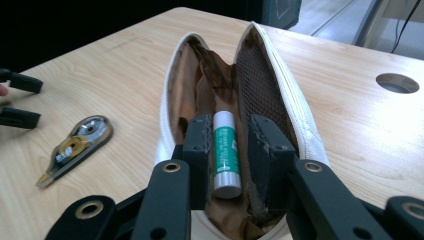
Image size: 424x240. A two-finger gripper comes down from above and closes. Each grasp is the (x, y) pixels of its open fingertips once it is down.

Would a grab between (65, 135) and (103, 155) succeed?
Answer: Yes

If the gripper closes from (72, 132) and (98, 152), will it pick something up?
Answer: Yes

